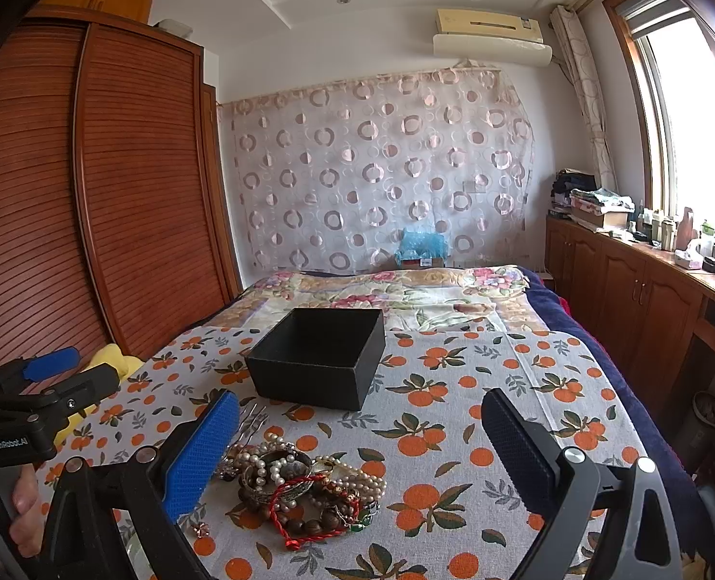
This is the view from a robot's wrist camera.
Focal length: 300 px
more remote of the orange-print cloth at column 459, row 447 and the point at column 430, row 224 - the point at column 430, row 224
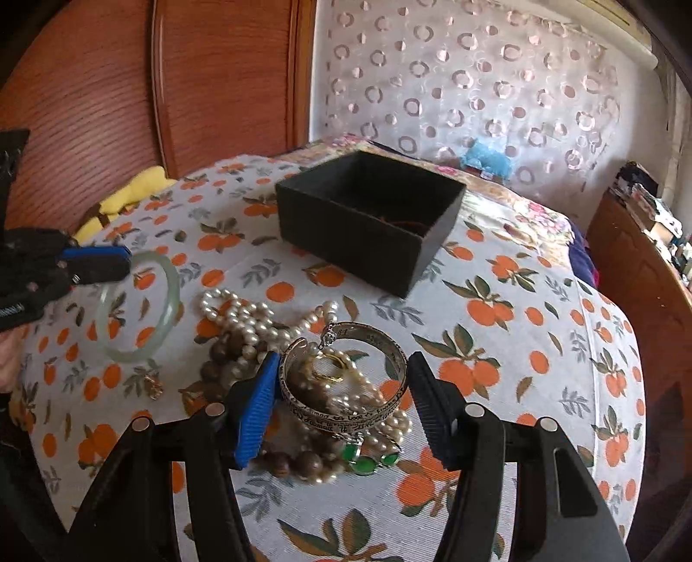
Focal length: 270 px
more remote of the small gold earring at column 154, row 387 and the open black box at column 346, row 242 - the open black box
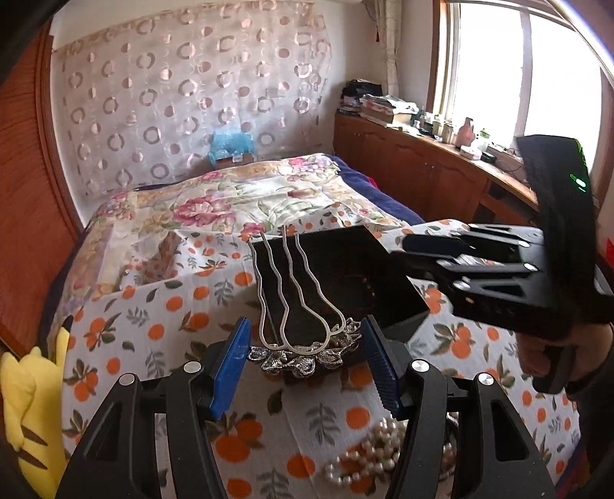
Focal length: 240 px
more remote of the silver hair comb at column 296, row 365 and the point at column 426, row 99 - the point at column 426, row 99
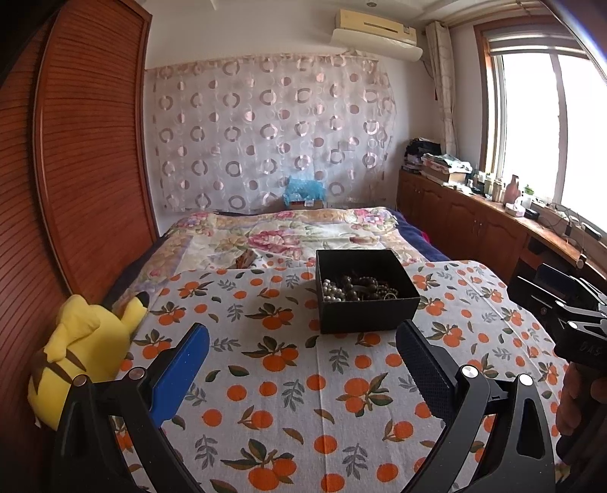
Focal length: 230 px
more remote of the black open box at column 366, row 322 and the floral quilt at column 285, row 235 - the floral quilt
